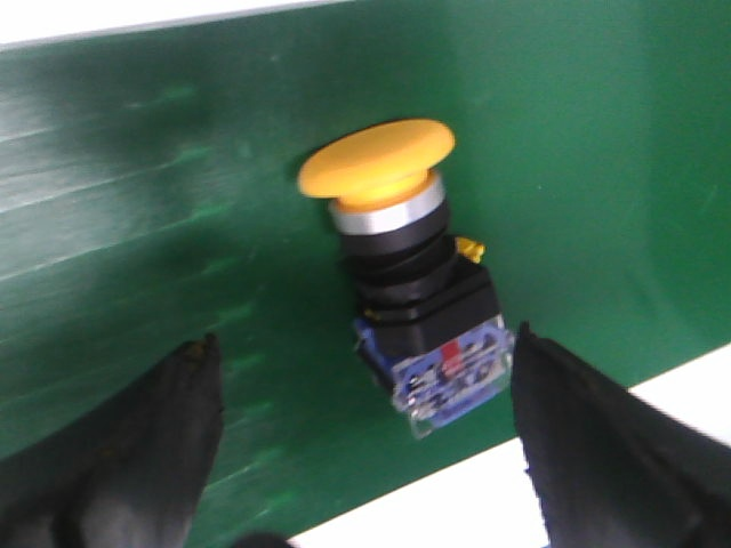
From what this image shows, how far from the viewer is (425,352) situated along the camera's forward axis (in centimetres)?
16.0

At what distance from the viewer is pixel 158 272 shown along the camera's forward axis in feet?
0.51

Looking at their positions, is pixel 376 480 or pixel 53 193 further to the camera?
pixel 376 480

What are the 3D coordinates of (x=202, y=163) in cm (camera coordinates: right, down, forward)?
(-4.4, -2.3, 15.1)

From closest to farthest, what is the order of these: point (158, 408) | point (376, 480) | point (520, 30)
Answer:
1. point (158, 408)
2. point (520, 30)
3. point (376, 480)

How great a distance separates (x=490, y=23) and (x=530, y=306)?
0.10 m

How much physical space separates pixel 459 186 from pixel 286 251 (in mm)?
58

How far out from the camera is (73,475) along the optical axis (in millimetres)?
68

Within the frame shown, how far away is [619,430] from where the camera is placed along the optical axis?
7.9 cm

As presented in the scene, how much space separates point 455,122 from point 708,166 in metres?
0.10

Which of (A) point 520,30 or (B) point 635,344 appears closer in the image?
(A) point 520,30

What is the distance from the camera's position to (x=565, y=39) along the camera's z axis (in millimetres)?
171

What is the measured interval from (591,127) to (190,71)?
125 millimetres

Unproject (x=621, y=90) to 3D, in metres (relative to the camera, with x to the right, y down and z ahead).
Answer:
(0.083, -0.051, 0.182)

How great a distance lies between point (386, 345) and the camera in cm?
16.5

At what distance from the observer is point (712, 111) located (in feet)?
0.65

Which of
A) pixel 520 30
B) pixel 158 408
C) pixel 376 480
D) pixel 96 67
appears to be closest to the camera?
pixel 158 408

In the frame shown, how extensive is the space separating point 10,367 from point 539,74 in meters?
0.17

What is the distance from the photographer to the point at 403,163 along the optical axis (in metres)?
0.15

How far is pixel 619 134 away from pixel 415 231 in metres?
0.09

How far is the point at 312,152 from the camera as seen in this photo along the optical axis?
0.16 metres

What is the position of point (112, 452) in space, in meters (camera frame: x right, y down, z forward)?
(-0.033, 0.027, 0.075)

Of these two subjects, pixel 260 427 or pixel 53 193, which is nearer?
pixel 53 193
